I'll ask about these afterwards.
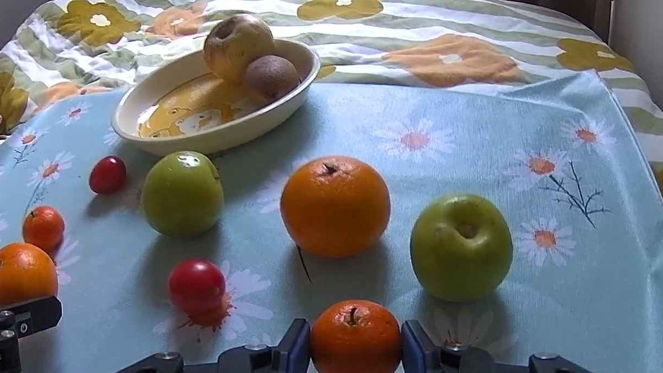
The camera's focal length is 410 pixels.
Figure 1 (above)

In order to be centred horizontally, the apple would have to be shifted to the left.
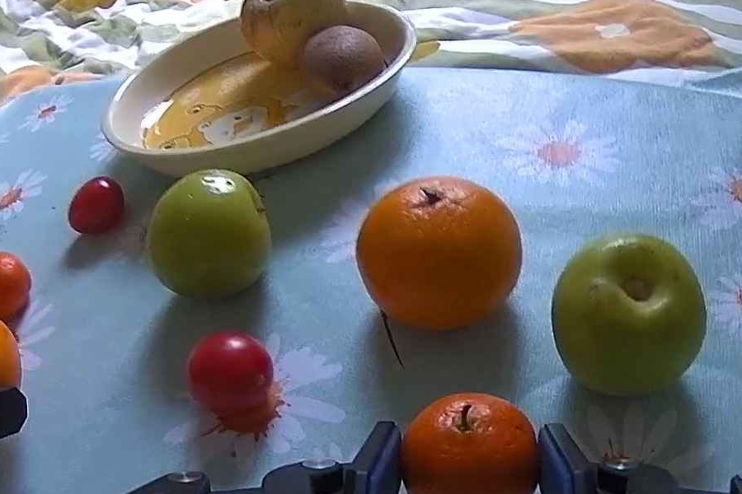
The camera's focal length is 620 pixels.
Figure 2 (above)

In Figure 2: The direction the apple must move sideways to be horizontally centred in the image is left.
